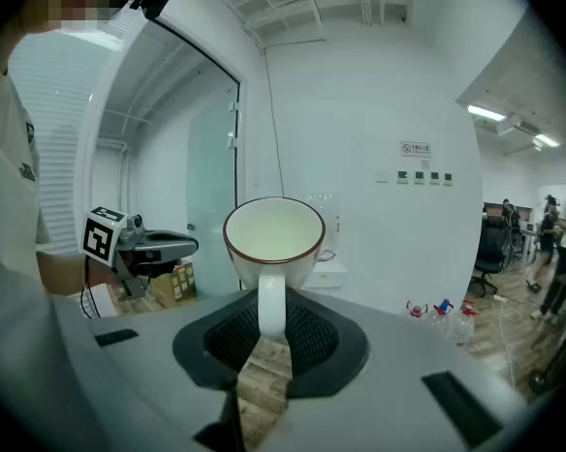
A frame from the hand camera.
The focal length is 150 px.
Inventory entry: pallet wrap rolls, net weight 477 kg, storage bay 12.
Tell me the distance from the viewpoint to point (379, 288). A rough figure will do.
1044mm
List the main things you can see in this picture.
A white cup with a brown rim, a black-and-white marker cube, cardboard boxes, a glass door, plastic bottles, a black office chair and a few people.
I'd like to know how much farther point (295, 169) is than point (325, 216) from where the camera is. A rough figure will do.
288mm
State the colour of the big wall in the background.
White
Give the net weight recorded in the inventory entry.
477 kg
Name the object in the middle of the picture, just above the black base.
A white cup with a brown rim
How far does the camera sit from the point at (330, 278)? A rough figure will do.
876mm
